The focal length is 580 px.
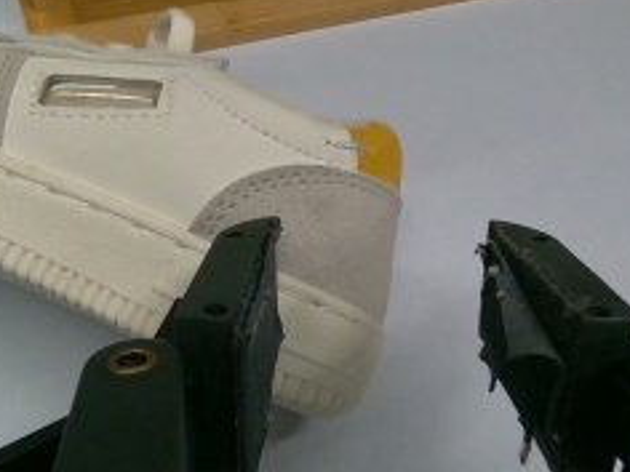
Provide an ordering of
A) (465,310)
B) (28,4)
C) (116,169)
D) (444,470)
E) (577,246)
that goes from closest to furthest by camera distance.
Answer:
(116,169) < (444,470) < (465,310) < (577,246) < (28,4)

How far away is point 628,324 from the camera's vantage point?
71 millimetres

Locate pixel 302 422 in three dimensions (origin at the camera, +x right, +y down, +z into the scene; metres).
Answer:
(-0.003, 0.051, 0.157)

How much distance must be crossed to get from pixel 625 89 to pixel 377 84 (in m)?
0.117

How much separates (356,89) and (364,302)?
149mm

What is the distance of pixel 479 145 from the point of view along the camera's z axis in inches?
9.05

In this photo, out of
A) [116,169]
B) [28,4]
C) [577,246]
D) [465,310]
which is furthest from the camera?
[28,4]

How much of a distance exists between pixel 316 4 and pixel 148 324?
20.8 centimetres

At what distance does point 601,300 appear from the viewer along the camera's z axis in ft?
0.249

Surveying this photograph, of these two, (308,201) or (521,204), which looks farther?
(521,204)

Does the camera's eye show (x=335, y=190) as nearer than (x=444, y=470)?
Yes

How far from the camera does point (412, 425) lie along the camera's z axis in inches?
6.24

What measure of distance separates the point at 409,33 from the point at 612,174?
0.370ft

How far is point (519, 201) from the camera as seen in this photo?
0.214 meters

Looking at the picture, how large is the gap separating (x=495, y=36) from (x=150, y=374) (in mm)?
263

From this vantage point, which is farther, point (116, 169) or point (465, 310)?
point (465, 310)

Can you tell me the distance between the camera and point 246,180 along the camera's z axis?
12.2cm

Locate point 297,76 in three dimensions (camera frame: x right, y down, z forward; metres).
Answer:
(-0.007, -0.068, 0.247)

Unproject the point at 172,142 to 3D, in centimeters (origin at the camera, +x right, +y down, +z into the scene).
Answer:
(-3.1, -2.0, 12.7)

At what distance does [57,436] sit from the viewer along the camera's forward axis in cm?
6.7

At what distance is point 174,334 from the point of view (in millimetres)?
72

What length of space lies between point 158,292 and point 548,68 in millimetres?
231

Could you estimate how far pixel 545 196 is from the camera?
0.217 m
